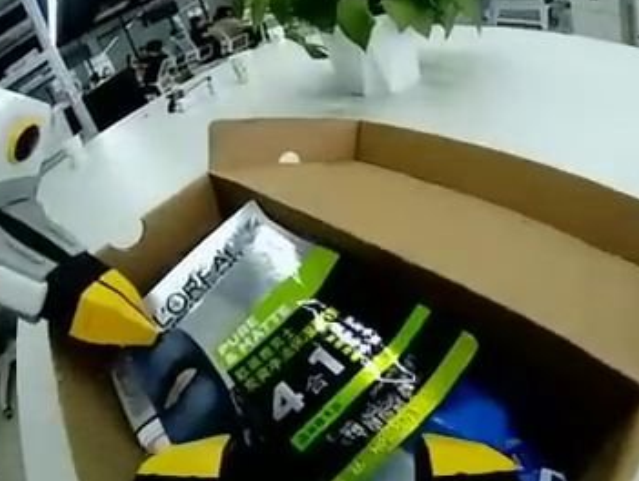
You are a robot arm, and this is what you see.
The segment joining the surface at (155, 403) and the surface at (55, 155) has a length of 216.4 cm.
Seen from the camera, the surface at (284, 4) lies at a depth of 47.0 cm.
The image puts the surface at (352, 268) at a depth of 17.3 cm.
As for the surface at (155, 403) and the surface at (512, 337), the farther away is the surface at (155, 403).
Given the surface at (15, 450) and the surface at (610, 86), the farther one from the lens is the surface at (15, 450).
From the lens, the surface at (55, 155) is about 173.9 cm away.
